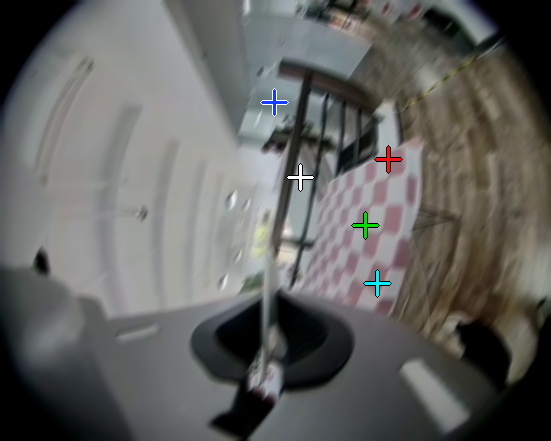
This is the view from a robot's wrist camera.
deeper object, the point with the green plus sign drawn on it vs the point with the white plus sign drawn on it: point with the white plus sign drawn on it
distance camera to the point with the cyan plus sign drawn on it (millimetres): 320
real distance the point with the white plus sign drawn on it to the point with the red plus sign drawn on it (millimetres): 2170
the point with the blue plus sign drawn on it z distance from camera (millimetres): 3278
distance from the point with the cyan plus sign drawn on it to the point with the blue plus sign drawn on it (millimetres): 4971
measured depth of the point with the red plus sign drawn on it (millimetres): 340
